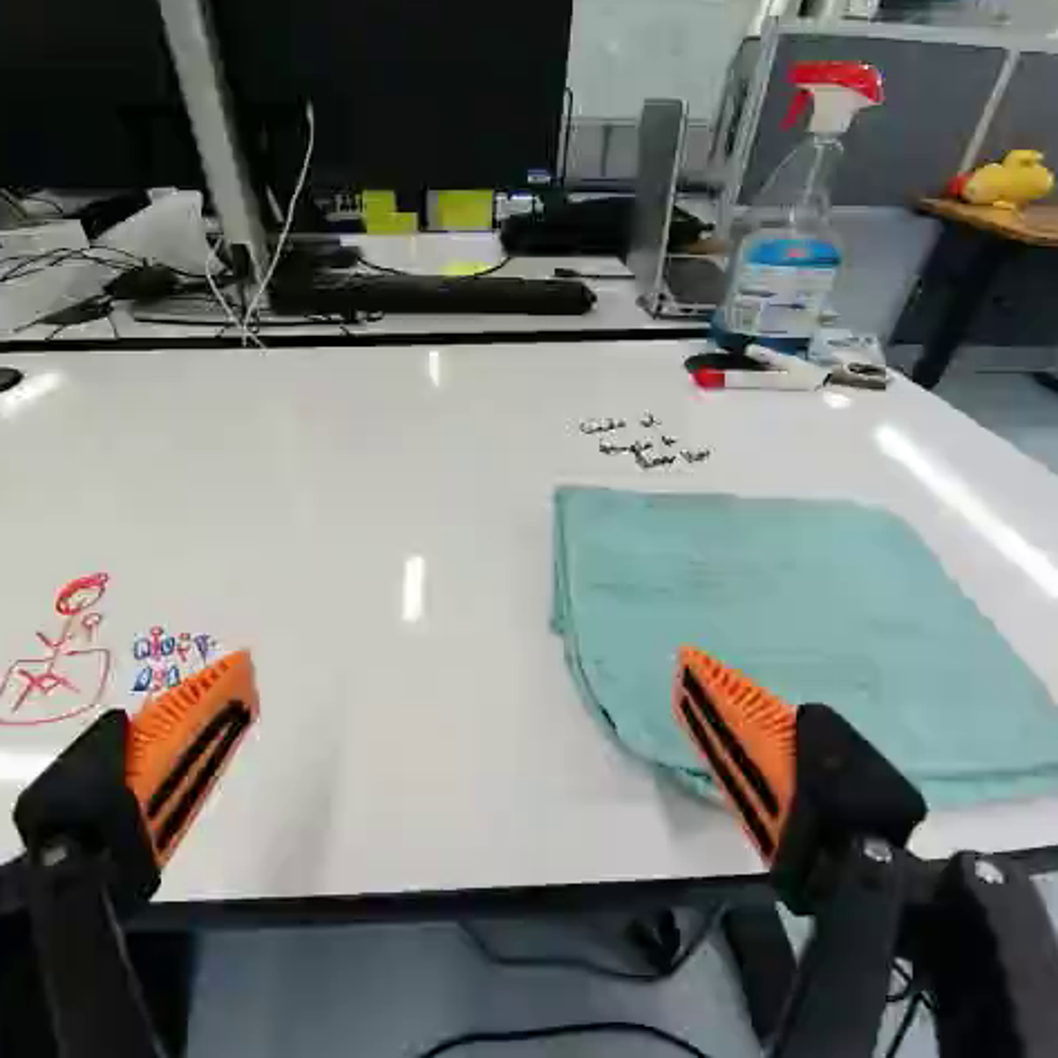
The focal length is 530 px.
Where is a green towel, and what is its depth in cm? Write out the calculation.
Position in the image: (824, 598)
Edge pixels: (564, 637), (1020, 660)
Size in pixels = √((1020 − 564)² + (660 − 637)²) = 457 px
Real size ≈ 25.0 cm
Depth = focal length × real size / size in pixels = 530 × 25.0 / 457 = 29.0 cm
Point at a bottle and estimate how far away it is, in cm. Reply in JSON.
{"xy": [783, 267], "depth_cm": 56.7}
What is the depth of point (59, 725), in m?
0.262
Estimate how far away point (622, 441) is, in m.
0.478
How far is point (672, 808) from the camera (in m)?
0.229
